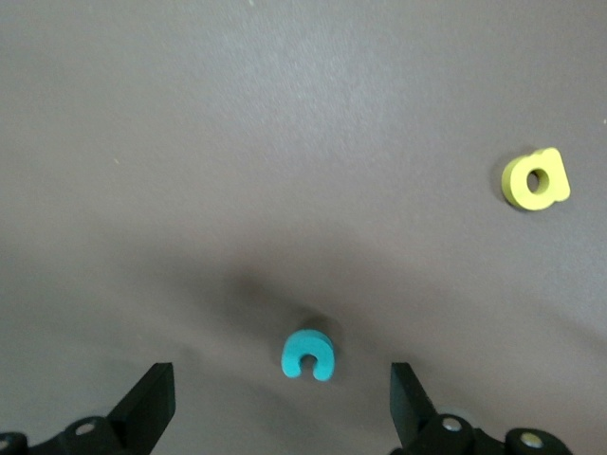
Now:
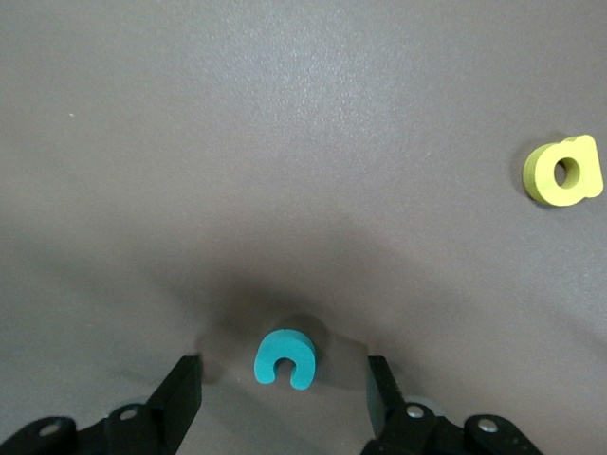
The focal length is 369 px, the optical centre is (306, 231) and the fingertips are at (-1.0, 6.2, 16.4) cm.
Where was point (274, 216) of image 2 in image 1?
[284, 231]
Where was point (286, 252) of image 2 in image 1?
[301, 263]
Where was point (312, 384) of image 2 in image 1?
[333, 376]
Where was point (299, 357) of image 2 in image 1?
[320, 353]
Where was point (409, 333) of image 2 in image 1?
[413, 327]
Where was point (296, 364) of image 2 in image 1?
[318, 359]
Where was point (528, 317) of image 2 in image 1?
[516, 306]
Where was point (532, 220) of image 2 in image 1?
[512, 222]
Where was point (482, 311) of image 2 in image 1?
[475, 304]
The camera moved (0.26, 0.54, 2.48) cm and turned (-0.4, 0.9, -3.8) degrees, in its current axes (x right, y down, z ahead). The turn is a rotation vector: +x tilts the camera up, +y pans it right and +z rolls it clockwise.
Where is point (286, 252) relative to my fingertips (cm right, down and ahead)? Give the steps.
In image 1: (301, 263)
Lens distortion: small
Corrected for the turn = (301, 263) rotated by (0.4, -0.9, 3.8) degrees = (293, 260)
Shift in y = 260 - 252 = 8 px, too small to triangulate
Depth ~ 14.7 cm
Right of the camera = (x - centre x) * depth / focal length = (286 - 306) * 14.7 / 369 = -0.8 cm
Down from the camera = (y - centre y) * depth / focal length = (252 - 231) * 14.7 / 369 = 0.8 cm
Offset = (right, down, depth) - fingertips = (-0.8, 0.8, 14.7) - (-1.0, 6.2, 16.4) = (0.2, -5.4, -1.7) cm
Is that point where the fingertips would close? no
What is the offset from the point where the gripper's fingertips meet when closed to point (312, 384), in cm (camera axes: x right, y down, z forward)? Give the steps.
In image 1: (333, 376)
Lens distortion: small
Corrected for the turn = (333, 376) rotated by (0.4, -0.9, 3.8) degrees = (318, 374)
Shift in y = 374 - 384 = -10 px
Pixels from centre = 374 - 231 = 143 px
Depth = (focal length * move down - pixels from centre * move ahead) / shift = (369 * 0.54 - 143 * 2.48) / (-10) = (199.26 - 354.64) / (-10) = -155.38 / (-10) = 15.5 cm
Right of the camera = (x - centre x) * depth / focal length = (312 - 306) * 15.5 / 369 = 0.3 cm
Down from the camera = (y - centre y) * depth / focal length = (384 - 231) * 15.5 / 369 = 6.4 cm
Offset = (right, down, depth) - fingertips = (0.3, 6.4, 15.5) - (-1.0, 6.2, 16.4) = (1.3, 0.2, -0.9) cm
Is that point where the fingertips would close? yes
